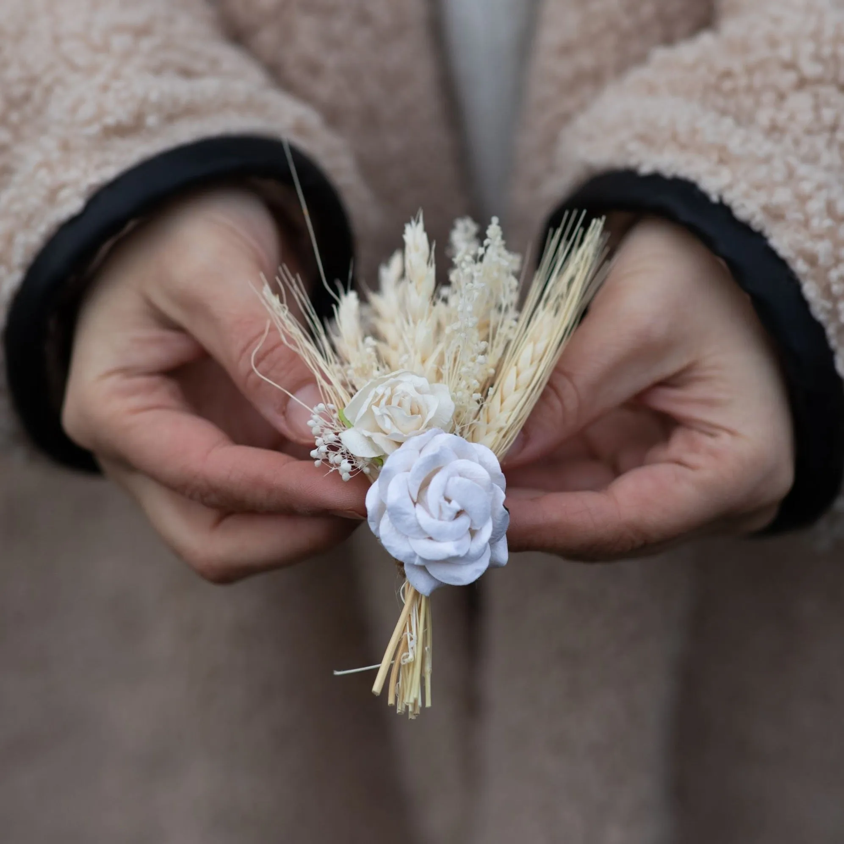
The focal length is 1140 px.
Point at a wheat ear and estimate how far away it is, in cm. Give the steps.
Position in the image: (541, 331)
Edges: (488, 447), (593, 221)
Size in pixels = sqrt((593 - 488)^2 + (447 - 221)^2) = 249 px
True size ≈ 6.1 cm
Distance = focal length * true size / size in pixels = 1140 * 6.1 / 249 = 27.9 cm
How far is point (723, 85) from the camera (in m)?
0.310
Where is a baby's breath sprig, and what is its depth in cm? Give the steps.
Position in the image: (333, 443)
Edges: (315, 407), (351, 479)
Size in pixels = sqrt((351 - 315)^2 + (479 - 407)^2) = 80 px
True size ≈ 1.9 cm
Distance = focal length * true size / size in pixels = 1140 * 1.9 / 80 = 27.1 cm
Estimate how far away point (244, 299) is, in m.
0.287
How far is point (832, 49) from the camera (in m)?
0.297
